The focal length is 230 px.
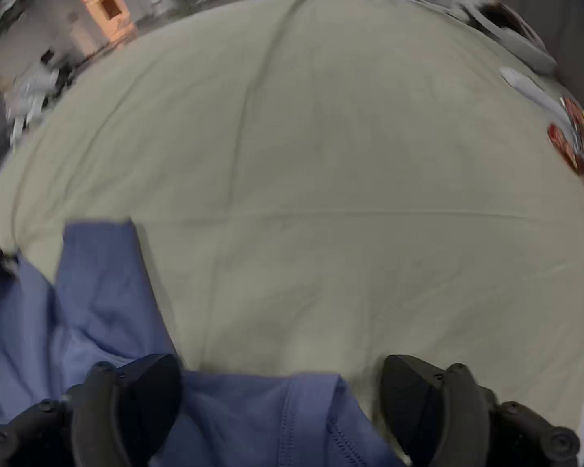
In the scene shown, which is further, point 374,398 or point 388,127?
point 388,127

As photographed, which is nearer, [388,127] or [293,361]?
[293,361]

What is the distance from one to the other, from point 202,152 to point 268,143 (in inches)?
1.89

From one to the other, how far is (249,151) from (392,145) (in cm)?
9.2

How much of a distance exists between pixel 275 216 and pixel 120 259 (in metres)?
0.11

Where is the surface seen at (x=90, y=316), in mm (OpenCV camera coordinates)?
(-174, 67, 140)

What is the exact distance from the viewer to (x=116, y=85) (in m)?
0.27

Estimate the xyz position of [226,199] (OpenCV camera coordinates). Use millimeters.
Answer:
(-38, -20, 131)

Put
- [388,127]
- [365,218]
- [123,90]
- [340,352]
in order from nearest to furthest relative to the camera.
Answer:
1. [340,352]
2. [365,218]
3. [388,127]
4. [123,90]

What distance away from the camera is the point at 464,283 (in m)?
0.10

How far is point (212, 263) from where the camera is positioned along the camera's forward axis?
0.12 m

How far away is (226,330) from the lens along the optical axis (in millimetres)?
101

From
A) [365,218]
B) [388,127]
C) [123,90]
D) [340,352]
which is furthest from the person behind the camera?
[123,90]

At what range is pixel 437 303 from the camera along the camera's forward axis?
9.7 cm

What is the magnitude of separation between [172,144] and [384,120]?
15.9 centimetres

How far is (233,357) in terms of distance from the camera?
10.2 cm

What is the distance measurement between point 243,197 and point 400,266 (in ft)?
0.30

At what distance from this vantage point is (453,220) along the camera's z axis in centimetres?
11.1

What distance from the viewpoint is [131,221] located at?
13.5cm

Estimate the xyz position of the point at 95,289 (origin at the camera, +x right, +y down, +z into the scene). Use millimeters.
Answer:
(-133, 35, 116)

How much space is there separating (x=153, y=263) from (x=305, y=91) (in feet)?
0.55

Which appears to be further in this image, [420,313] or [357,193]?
[357,193]

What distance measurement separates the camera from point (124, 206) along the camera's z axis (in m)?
0.14
